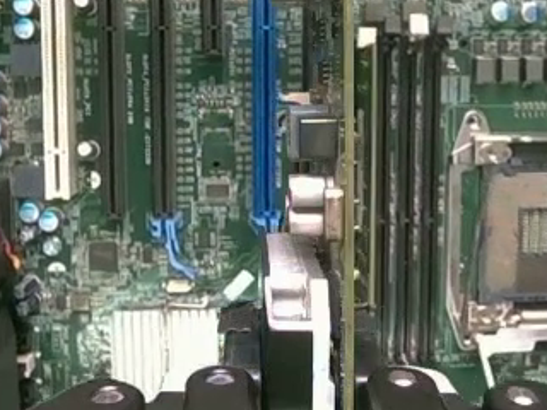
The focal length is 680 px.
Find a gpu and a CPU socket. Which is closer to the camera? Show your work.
Gpu: at (311, 304), depth ~ 12.2 cm
CPU socket: at (541, 228), depth ~ 28.6 cm
Depths: 12.2 < 28.6
Closer to the camera: gpu
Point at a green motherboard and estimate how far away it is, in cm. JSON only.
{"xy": [190, 118], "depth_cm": 27.6}
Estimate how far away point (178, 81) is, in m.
0.275
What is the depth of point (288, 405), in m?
0.118
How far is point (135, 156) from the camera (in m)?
0.276
